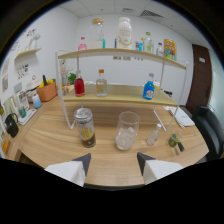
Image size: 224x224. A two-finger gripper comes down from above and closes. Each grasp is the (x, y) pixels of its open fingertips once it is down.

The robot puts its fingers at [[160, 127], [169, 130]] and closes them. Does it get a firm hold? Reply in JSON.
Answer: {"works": false, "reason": "misses"}

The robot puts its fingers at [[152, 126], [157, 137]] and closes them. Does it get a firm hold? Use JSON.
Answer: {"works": true}

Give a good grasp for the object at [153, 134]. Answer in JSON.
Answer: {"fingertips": [[151, 130], [161, 132]]}

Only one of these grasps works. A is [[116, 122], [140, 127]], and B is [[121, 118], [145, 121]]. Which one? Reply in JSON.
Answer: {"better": "A", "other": "slips"}

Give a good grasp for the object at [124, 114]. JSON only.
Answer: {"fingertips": [[114, 123], [141, 128]]}

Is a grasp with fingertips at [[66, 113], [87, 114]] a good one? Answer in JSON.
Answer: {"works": false, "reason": "slips"}

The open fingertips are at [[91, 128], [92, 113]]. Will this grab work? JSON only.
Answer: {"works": false, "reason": "blocked"}

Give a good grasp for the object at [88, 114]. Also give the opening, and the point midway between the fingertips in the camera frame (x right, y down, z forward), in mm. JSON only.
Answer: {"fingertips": [[73, 123], [94, 118]], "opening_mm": 68, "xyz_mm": [-88, 25, 264]}

